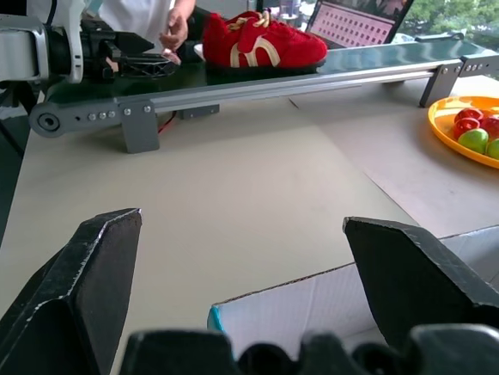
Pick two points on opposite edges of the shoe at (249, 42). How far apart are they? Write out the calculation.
True span ≈ 16.3 cm
Opposite edges: (203, 43), (322, 41)
Span in pixels = sqrt((322 - 203)^2 + (43 - 41)^2) = 119 px
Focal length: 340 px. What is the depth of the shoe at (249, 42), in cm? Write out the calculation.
Distance from the camera = focal length * true span / span in pixels = 340 * 16.3 / 119 = 46.6 cm
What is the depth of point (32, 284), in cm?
6.1
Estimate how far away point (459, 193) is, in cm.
36.9
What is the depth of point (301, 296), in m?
0.176
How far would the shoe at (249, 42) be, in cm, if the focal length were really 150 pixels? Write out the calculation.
Distance from the camera = focal length * true span / span in pixels = 150 * 16.3 / 119 = 20.5 cm
